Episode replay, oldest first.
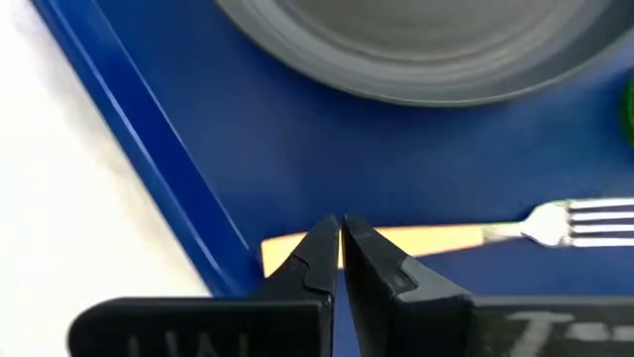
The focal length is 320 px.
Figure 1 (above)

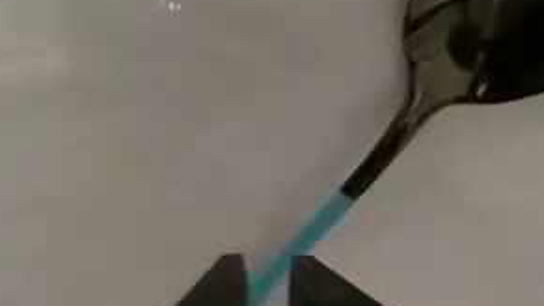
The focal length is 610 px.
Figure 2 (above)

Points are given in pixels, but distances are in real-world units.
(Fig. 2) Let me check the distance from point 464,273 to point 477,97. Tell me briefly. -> Around 55 mm, point to point.
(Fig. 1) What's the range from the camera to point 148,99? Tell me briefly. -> Its depth is about 179 mm.
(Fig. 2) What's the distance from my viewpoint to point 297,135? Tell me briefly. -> Looks like 152 mm.
